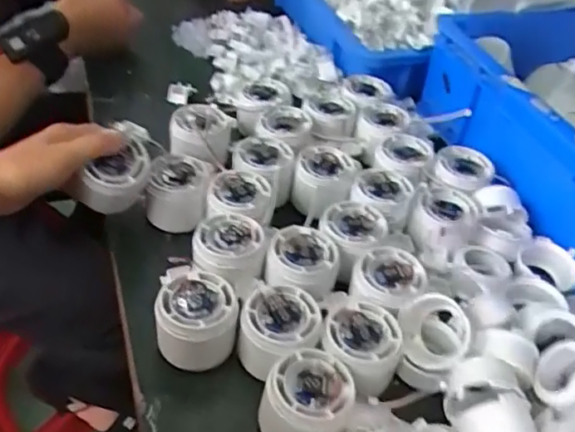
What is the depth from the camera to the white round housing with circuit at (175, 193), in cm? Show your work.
Opposite edges: (178, 155), (178, 233)
True size across the line of sight: about 7.1 cm
Apparent size = 233 - 155 = 78 px
Focal length: about 590 px
Distance = focal length * true size / apparent size = 590 * 7.1 / 78 = 53.7 cm
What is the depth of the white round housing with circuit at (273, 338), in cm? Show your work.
Opposite edges: (263, 284), (263, 381)
True size across the line of sight: about 7.1 cm
Apparent size = 381 - 284 = 97 px
Distance = focal length * true size / apparent size = 590 * 7.1 / 97 = 43.2 cm
